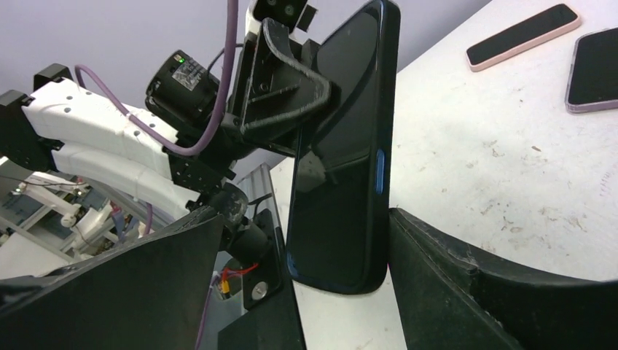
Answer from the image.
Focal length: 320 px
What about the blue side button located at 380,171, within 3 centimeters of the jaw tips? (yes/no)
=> no
